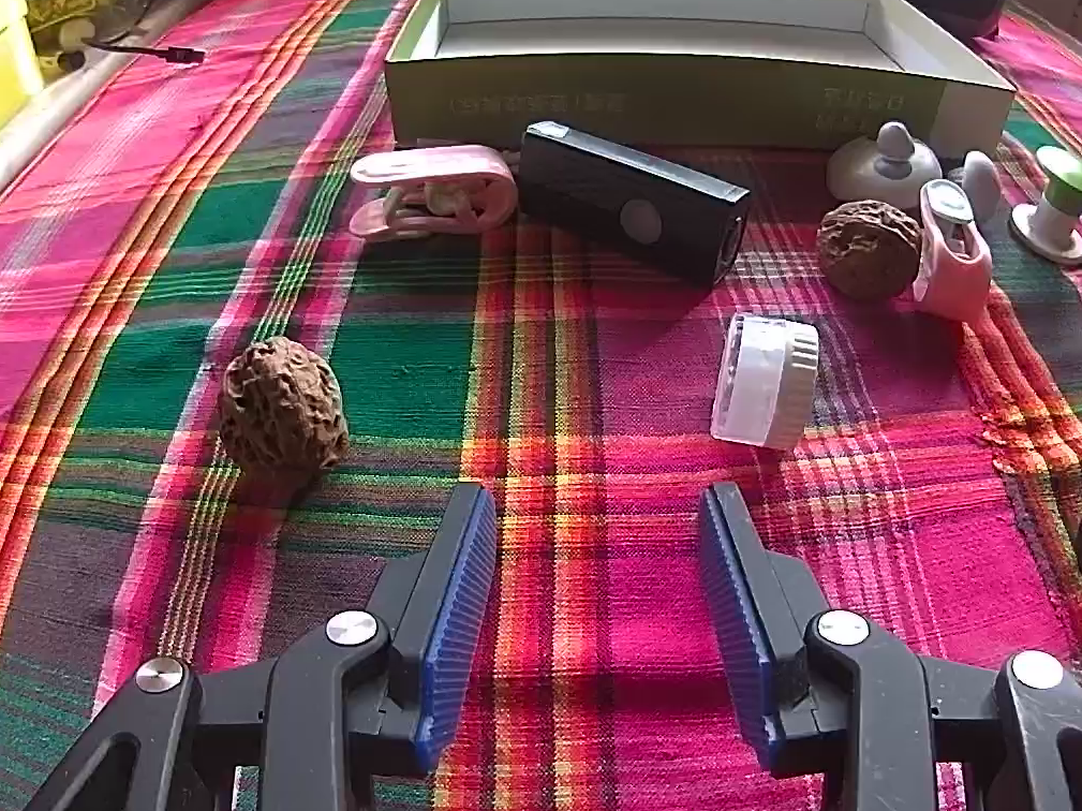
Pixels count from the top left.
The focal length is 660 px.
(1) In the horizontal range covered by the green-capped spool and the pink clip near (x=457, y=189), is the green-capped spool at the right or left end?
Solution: Right.
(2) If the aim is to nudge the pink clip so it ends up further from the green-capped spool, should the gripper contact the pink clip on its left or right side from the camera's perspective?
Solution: Right.
